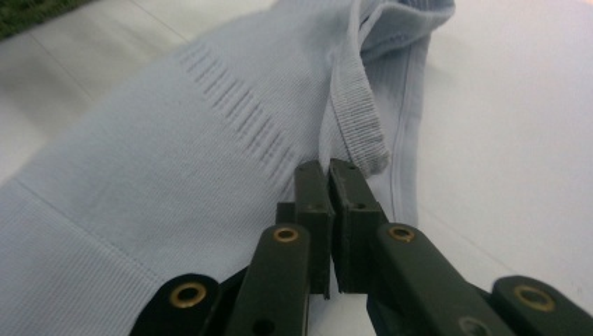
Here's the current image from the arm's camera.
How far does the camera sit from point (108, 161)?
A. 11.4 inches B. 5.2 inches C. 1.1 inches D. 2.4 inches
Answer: B. 5.2 inches
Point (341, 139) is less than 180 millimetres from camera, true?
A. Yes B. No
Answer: A. Yes
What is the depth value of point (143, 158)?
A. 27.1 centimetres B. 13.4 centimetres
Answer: B. 13.4 centimetres
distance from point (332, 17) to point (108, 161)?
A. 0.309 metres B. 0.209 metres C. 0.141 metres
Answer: C. 0.141 metres
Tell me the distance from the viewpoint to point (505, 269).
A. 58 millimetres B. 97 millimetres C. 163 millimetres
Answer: C. 163 millimetres
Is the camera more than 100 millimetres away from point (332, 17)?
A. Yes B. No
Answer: A. Yes
